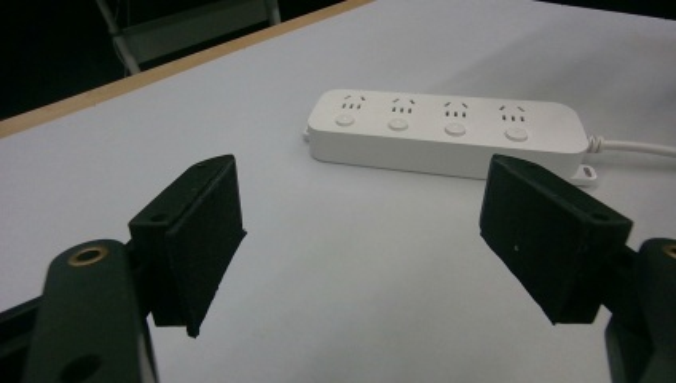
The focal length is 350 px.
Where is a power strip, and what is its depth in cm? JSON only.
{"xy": [426, 133], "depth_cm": 26.1}
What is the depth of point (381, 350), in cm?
17.9
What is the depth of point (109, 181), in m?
0.300
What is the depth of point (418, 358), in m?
0.174
